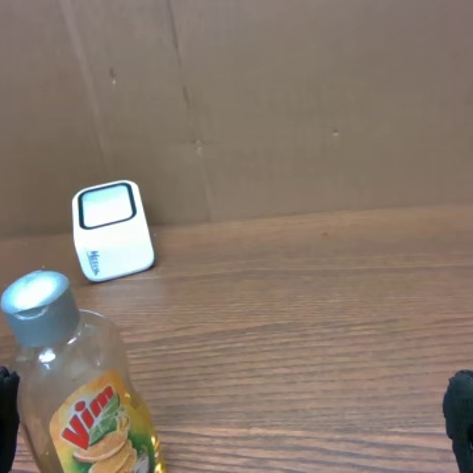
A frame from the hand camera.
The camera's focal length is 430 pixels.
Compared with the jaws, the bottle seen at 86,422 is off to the left.
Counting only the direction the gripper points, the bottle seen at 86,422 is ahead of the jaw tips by 8.3 cm.
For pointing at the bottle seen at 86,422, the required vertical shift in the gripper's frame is down.
